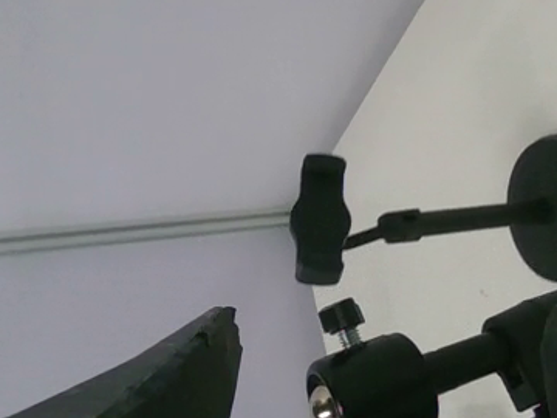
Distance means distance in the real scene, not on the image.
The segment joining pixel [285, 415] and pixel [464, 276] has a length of 507 millimeters.
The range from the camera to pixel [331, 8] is 692 millimeters.
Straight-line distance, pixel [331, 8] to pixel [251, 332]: 556 millimeters.
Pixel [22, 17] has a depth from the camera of 664 millimeters.
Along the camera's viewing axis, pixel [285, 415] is 1027 millimeters out.
